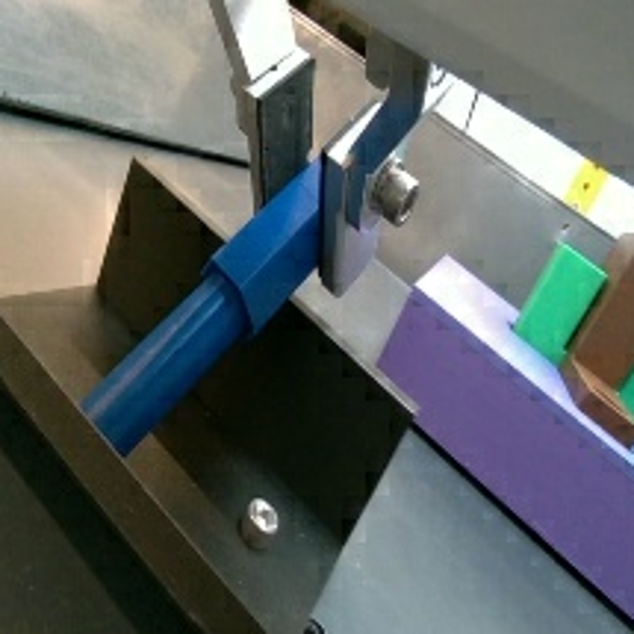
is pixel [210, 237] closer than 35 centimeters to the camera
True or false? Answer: true
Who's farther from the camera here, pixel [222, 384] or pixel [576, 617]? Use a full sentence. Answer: Between pixel [222, 384] and pixel [576, 617], the more distant from the lens is pixel [576, 617].
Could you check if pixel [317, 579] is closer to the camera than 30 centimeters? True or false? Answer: true
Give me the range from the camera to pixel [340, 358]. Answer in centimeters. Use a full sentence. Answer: Measured from the camera, pixel [340, 358] is 14.3 centimeters away.
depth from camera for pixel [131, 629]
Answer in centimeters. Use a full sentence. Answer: Measured from the camera, pixel [131, 629] is 9.9 centimeters away.
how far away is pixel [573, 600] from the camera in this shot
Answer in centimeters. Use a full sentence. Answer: Relative to the camera, pixel [573, 600] sits at a depth of 22.8 centimeters.
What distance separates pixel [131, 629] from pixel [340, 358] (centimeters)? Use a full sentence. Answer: In the real scene, pixel [131, 629] and pixel [340, 358] are separated by 7.9 centimeters, point to point.
